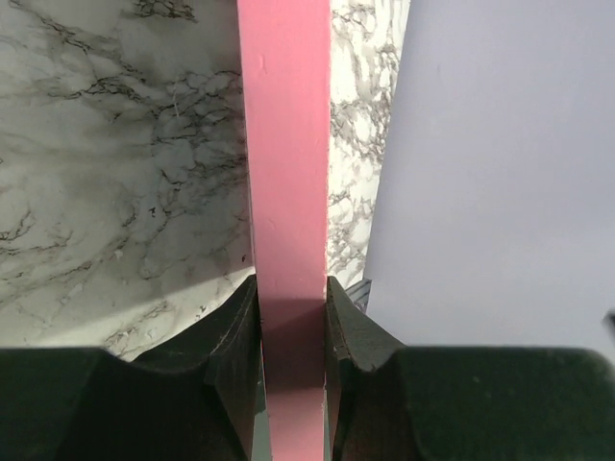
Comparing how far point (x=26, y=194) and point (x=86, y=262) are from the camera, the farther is point (x=86, y=262).
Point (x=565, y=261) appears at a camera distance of 71 cm.
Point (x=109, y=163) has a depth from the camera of 29 cm.
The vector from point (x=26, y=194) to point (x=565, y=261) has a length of 82 cm.
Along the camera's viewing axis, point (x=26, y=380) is 3 cm out.
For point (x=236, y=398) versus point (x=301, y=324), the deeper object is point (x=301, y=324).
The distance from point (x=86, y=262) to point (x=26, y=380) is 30 cm.
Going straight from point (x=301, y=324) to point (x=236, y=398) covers 3 cm.
